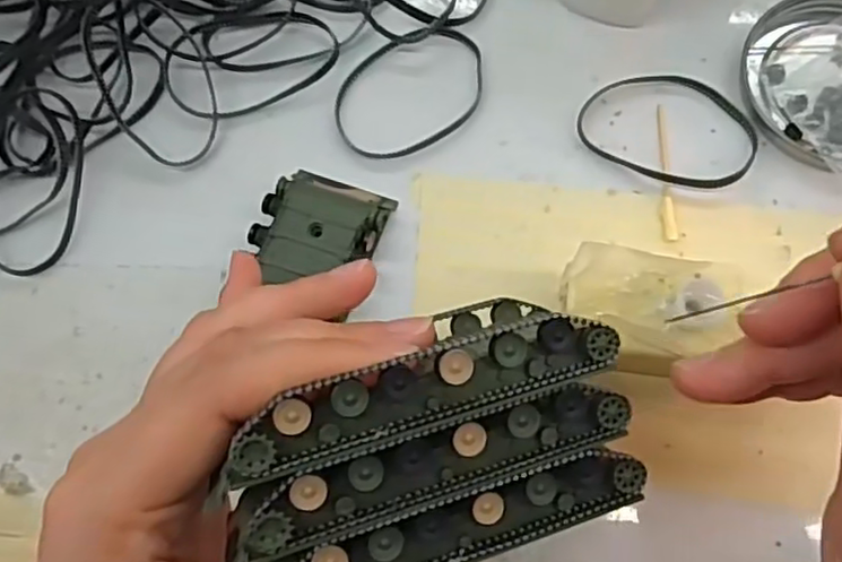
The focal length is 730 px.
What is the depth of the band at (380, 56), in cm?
29.9
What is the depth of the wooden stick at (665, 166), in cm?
28.6
